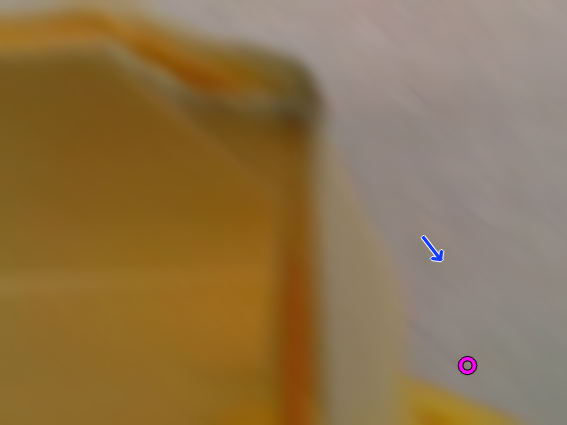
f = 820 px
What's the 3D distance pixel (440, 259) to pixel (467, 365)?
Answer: It's about 3.2 cm.
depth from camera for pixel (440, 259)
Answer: Approximately 23.5 cm.
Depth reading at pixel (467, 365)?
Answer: The camera is 21.7 cm from pixel (467, 365).
